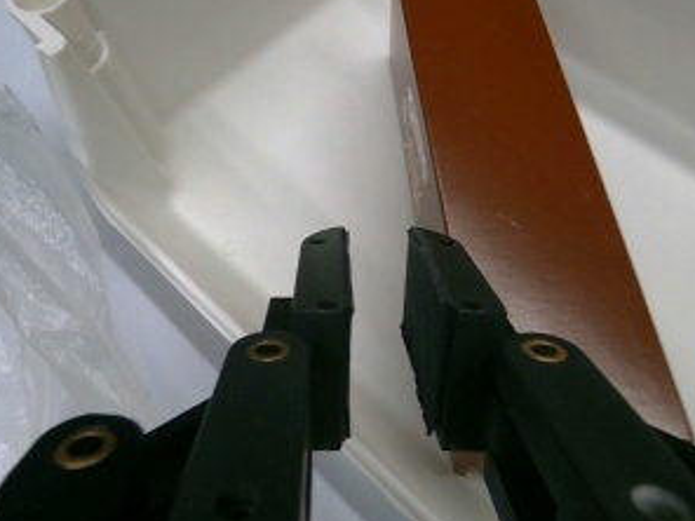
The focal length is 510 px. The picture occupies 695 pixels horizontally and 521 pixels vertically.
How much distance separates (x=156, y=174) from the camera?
204 mm

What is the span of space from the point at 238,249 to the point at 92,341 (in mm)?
63

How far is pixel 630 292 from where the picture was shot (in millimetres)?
130

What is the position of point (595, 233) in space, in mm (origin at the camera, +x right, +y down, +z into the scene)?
(66, -7, 138)

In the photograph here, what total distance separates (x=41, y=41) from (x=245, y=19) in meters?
0.10

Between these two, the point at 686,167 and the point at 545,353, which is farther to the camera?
the point at 686,167

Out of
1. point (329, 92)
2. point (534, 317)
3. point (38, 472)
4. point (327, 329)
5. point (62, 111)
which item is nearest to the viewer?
point (38, 472)

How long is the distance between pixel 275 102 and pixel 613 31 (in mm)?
149

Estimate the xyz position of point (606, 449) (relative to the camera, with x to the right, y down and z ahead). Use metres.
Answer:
(0.028, 0.020, 0.055)

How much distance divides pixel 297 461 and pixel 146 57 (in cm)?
18.8

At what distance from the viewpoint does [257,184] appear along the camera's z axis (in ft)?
0.70

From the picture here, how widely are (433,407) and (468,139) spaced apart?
9.3cm

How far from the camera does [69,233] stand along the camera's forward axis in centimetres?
20.3

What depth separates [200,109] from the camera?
229mm

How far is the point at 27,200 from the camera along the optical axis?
20.6 centimetres

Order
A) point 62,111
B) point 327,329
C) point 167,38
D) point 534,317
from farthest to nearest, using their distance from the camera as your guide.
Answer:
point 167,38 > point 62,111 > point 534,317 > point 327,329

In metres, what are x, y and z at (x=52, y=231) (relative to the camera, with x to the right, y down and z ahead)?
(-0.120, -0.012, 0.203)

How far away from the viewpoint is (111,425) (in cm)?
6.1

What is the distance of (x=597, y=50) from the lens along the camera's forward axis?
22.6 centimetres

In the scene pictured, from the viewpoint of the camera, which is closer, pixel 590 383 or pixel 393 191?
pixel 590 383

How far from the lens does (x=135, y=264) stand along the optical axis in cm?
19.8

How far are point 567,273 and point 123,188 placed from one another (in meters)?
0.15
